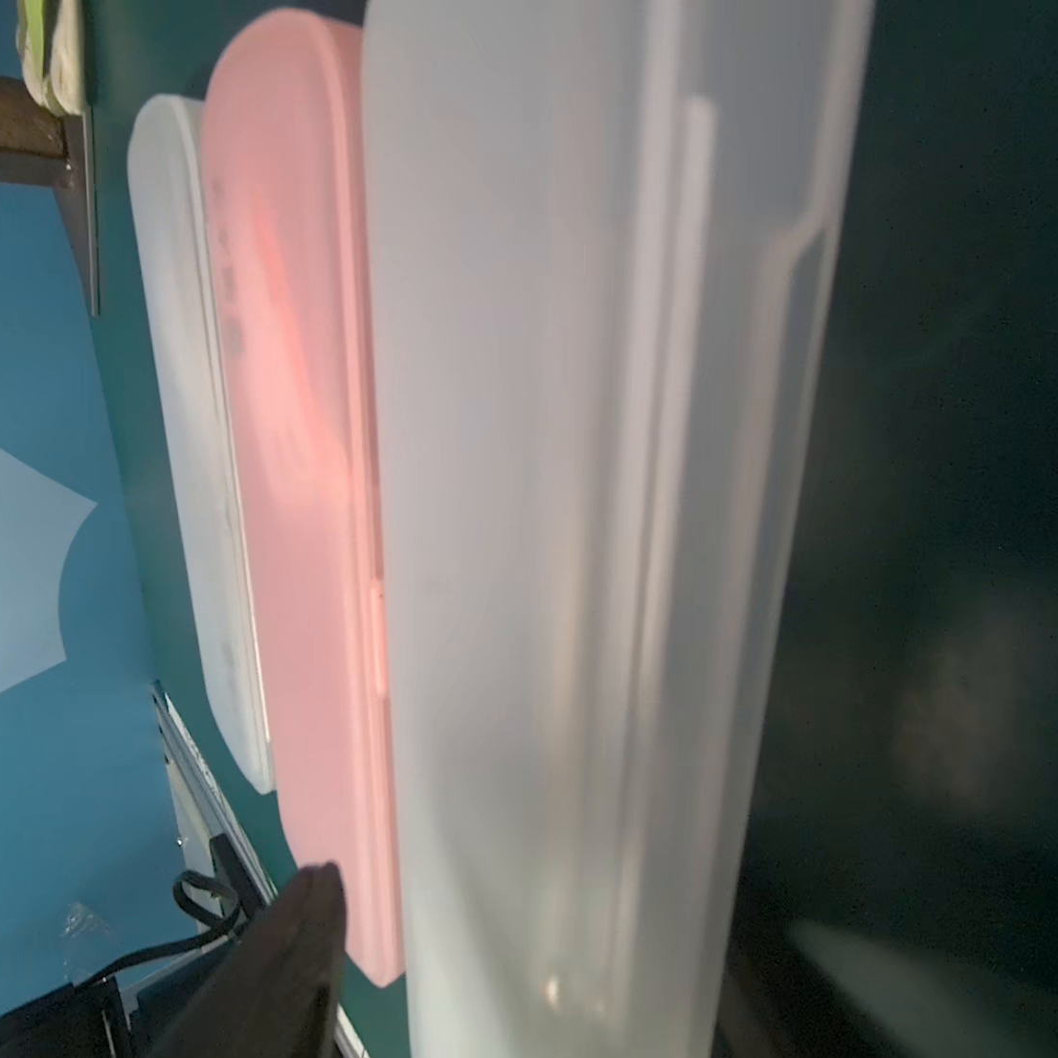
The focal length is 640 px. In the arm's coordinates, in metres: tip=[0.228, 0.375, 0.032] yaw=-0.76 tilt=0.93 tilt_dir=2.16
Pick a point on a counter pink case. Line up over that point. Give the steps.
Counter pink case: at (278, 141)
Where the gripper would land: (611, 855)
Error right in the picture ≈ -0.071 m
Error up in the picture ≈ 0.106 m
Picture right, in the arm's axes = (cos(yaw), sin(yaw)) = (cos(-0.76), sin(-0.76)) = (0.725, -0.689)
Picture up, in the arm's axes = (-sin(yaw), cos(yaw)) = (0.689, 0.725)
Move = error right × picture right + error up × picture up = -0.071 × (0.725, -0.689) + 0.106 × (0.689, 0.725) = (0.022, 0.126) m
Goal = tip + move = (0.228, 0.375) + (0.022, 0.126) = (0.250, 0.501) m
Length of the move = √(0.022² + 0.126²) = 0.128 m
Lined up before the move (within 0.02 m)? 0.128 ≥ 0.02, so no
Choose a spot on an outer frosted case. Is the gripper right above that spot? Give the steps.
Outer frosted case: at (163, 146)
Where the gripper would land: (611, 855)
Error right in the picture ≈ -0.164 m
Error up in the picture ≈ 0.123 m
Picture right, in the arm's axes = (cos(yaw), sin(yaw)) = (cos(-0.76), sin(-0.76)) = (0.725, -0.689)
Picture up, in the arm's axes = (-sin(yaw), cos(yaw)) = (0.689, 0.725)
Move = error right × picture right + error up × picture up = -0.164 × (0.725, -0.689) + 0.123 × (0.689, 0.725) = (-0.034, 0.202) m
Goal = tip + move = (0.228, 0.375) + (-0.034, 0.202) = (0.194, 0.577) m
Length of the move = √((-0.034)² + 0.202²) = 0.205 m
Lined up (within 0.02 m)? 0.205 ≥ 0.02, so no
